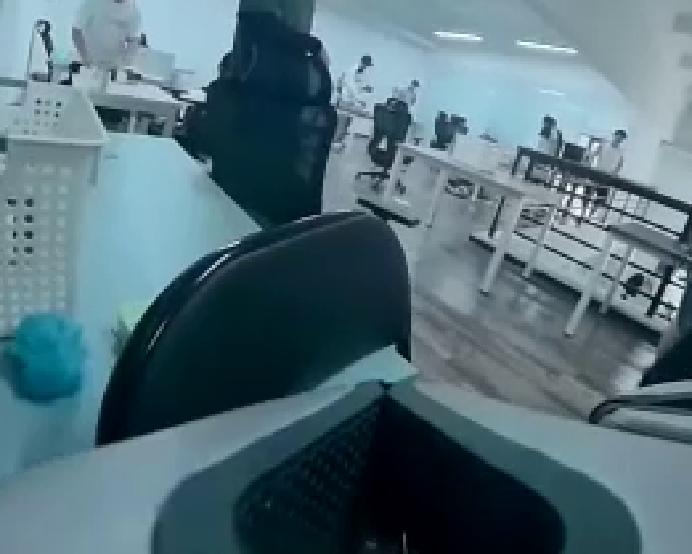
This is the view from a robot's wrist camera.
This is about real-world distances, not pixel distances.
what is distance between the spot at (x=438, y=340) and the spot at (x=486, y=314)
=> Somewhere around 1.8 feet.
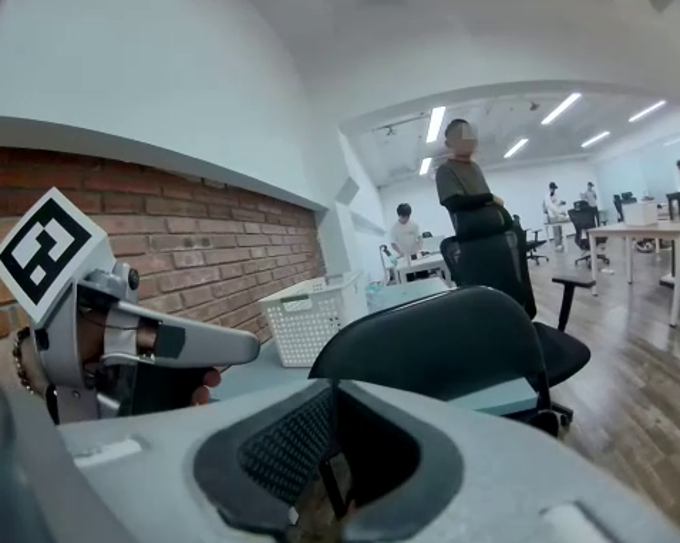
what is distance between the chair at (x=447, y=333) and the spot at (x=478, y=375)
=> Somewhere around 0.3 feet.
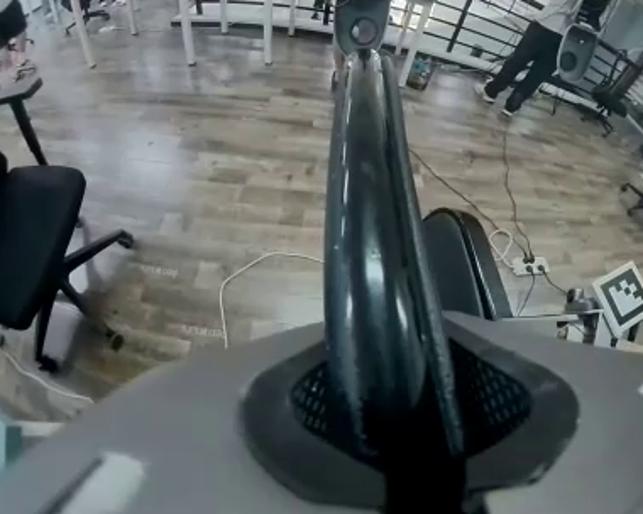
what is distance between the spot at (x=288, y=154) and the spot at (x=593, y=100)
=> Somewhere around 13.5 feet.
